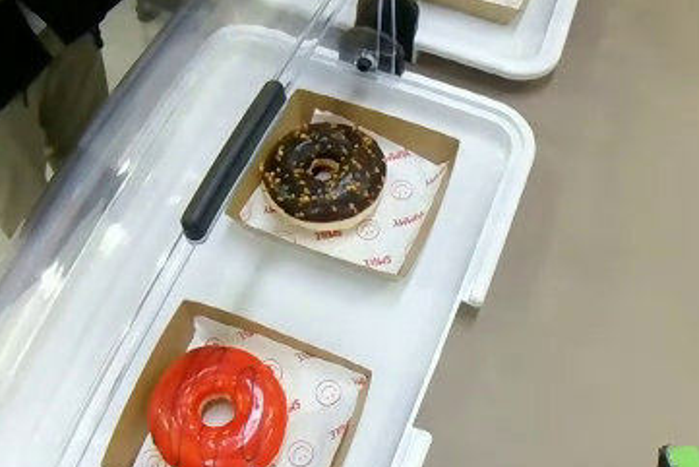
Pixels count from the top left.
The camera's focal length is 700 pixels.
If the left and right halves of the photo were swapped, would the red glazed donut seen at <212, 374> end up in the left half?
no
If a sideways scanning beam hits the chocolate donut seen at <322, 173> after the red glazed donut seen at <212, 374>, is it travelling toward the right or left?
right
